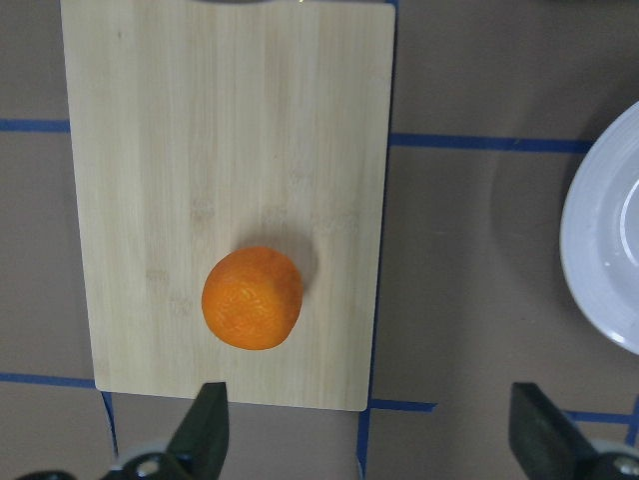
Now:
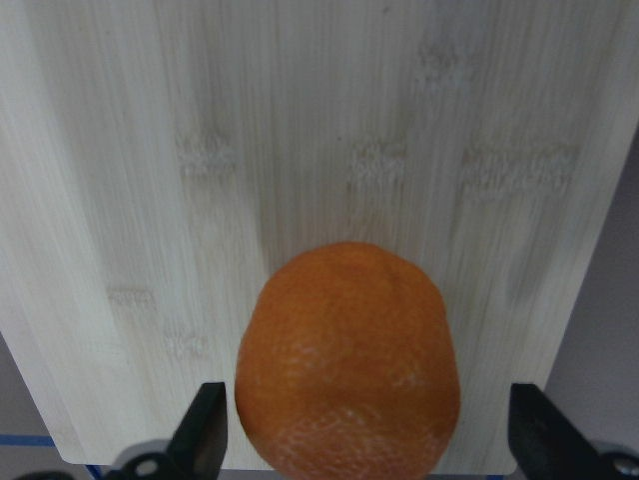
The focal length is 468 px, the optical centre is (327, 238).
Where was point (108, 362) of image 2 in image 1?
[137, 317]
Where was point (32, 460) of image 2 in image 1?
[69, 403]
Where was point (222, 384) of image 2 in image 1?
on the gripper
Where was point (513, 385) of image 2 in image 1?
on the gripper
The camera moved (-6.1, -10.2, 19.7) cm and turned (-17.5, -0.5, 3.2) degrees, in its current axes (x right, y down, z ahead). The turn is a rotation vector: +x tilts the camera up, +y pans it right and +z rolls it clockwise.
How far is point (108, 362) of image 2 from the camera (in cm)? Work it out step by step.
Same point in image 1: (137, 317)
Lens distortion: small
Corrected for the turn = (137, 317) rotated by (17.5, 0.5, -3.2) degrees = (144, 183)
Parallax in y = 183 − 362 = -179 px
Pixels from centre = 183 − 238 = -55 px
Depth = (focal length × move down − pixels from centre × move ahead) / parallax = (468 × (-10.2) − (-55) × 19.7) / (-179) = (-4773.6 − (-1083.5)) / (-179) = -3690.1 / (-179) = 20.6 cm
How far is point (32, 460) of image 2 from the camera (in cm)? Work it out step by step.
Same point in image 1: (69, 403)
Lens distortion: small
Corrected for the turn = (69, 403) rotated by (17.5, 0.5, -3.2) degrees = (95, 266)
Parallax in y = 266 − 460 = -194 px
Pixels from centre = 266 − 238 = 28 px
Depth = (focal length × move down − pixels from centre × move ahead) / parallax = (468 × (-10.2) − 28 × 19.7) / (-194) = (-4773.6 − 551.6) / (-194) = -5325.2 / (-194) = 27.4 cm
